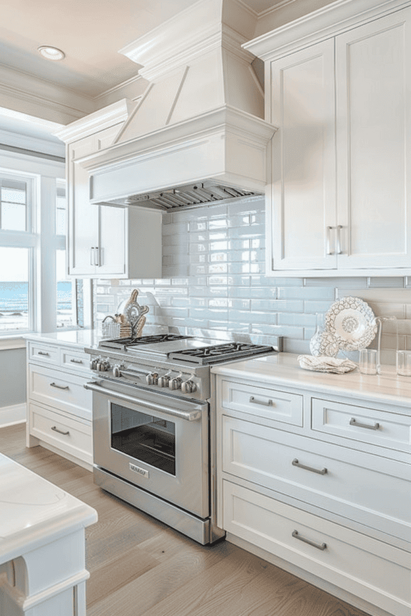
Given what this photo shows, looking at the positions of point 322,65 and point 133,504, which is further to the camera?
point 133,504

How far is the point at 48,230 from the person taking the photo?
4480mm

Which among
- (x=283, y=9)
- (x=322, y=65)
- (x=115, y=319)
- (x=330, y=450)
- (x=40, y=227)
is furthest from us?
(x=40, y=227)

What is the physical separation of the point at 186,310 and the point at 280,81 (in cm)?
160

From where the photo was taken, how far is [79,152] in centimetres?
358

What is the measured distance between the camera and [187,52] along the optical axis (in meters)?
2.63

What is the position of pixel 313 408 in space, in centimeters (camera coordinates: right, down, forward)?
(45, 42, 184)

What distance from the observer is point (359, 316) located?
228 centimetres

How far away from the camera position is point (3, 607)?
76 centimetres

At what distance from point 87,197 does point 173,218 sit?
76 centimetres

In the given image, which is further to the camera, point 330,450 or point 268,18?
point 268,18

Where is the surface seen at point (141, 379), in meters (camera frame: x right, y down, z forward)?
(-0.36, 0.40, 2.50)

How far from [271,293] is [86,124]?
199 cm

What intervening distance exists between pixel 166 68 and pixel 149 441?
2260 mm

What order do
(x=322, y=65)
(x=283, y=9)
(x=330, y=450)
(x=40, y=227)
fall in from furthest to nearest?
(x=40, y=227)
(x=283, y=9)
(x=322, y=65)
(x=330, y=450)

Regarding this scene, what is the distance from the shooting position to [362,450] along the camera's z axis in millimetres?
1709

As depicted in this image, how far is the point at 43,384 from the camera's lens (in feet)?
11.5

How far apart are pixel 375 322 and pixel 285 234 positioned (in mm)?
633

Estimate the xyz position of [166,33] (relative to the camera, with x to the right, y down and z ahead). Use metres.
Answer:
(-0.23, -1.64, 2.65)

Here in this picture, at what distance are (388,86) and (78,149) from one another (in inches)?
97.7

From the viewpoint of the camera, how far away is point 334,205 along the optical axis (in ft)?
6.91

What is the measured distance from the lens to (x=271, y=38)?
2.24 metres
